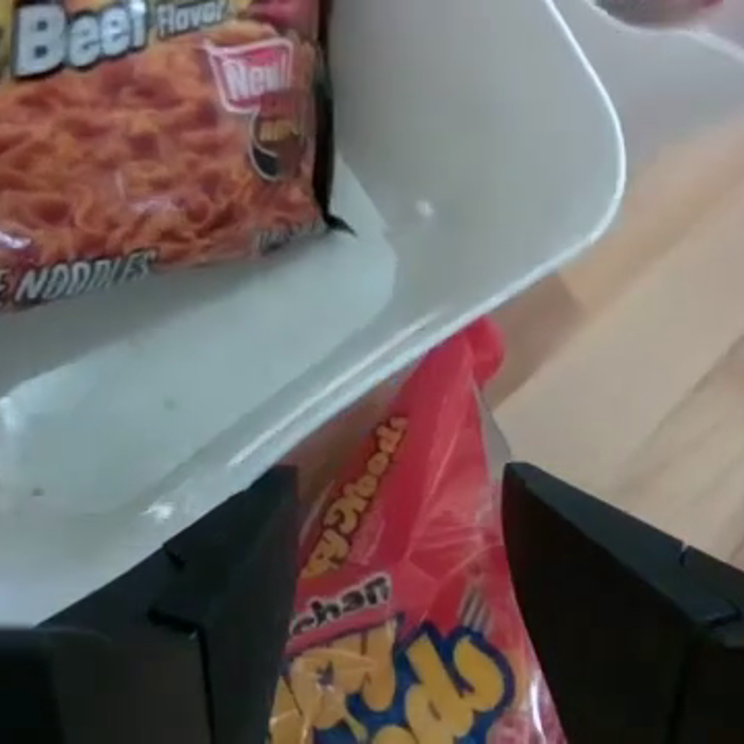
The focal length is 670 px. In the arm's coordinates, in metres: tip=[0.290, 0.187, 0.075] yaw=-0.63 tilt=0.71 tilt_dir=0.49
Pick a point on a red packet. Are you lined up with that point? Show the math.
Red packet: pixel (401, 600)
Spot straight below the gripper: (335, 509)
Offset right in the picture ≈ 0.014 m
Offset up in the picture ≈ -0.018 m
Picture right, in the arm's axes = (cos(yaw), sin(yaw)) = (cos(-0.63), sin(-0.63)) = (0.808, -0.589)
Picture up, in the arm's axes = (-sin(yaw), cos(yaw)) = (0.589, 0.808)
Move = offset right × picture right + offset up × picture up = 0.014 × (0.808, -0.589) + (-0.018) × (0.589, 0.808) = (0.001, -0.023) m
New position = tip + move = (0.290, 0.187) + (0.001, -0.023) = (0.291, 0.164) m
Distance to move = √(0.001² + (-0.023)²) = 0.023 m
Lined up (within 0.02 m)? 0.023 ≥ 0.02, so no
